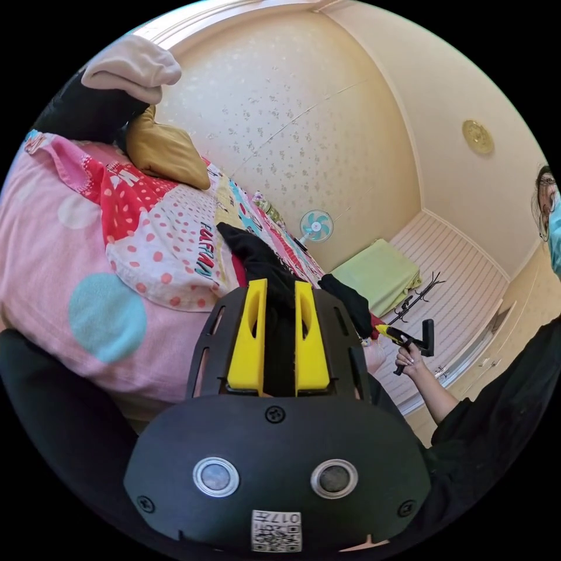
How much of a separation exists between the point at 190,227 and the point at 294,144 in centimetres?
178.6

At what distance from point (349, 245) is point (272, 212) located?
155.2cm

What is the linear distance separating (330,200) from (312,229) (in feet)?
1.720

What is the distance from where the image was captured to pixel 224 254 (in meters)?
0.264

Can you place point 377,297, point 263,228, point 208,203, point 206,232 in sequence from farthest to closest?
point 377,297, point 263,228, point 208,203, point 206,232

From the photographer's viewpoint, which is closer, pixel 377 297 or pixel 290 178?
pixel 290 178

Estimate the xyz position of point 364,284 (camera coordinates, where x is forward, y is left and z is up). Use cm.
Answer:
(240.9, -126.0, 1.5)

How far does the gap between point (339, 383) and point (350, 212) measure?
2552mm

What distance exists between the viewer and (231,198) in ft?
2.418

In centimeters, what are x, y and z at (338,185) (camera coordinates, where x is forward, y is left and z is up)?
(182.2, -70.1, 128.3)

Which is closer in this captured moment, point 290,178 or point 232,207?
point 232,207

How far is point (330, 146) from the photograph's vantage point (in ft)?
4.708

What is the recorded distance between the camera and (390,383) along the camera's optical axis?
6.522ft

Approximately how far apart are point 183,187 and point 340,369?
499 mm

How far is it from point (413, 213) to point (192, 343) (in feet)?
13.130

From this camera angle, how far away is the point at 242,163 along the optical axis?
134.6cm

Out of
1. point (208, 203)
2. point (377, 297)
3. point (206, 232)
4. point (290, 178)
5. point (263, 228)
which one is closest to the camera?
point (206, 232)

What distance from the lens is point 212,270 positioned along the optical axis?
0.196 metres

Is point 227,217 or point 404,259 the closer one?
point 227,217

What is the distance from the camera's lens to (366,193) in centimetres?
200.9

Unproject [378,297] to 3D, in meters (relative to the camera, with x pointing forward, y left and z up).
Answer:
(2.224, -1.407, -0.168)

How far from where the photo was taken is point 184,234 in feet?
0.687

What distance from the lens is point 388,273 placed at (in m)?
2.299
